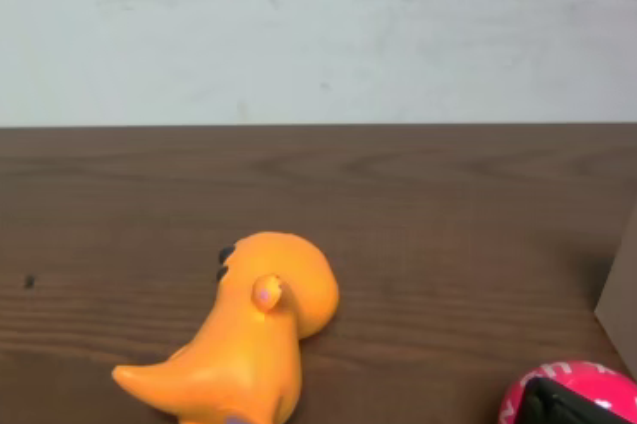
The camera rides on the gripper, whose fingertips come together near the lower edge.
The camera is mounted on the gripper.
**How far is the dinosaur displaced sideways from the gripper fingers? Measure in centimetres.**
To line the gripper up with the dinosaur, it needs to move 0.3 cm right.

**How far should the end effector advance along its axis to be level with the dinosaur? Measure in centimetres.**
The remaining forward travel before the fingers are even with the dinosaur is 13.2 cm.

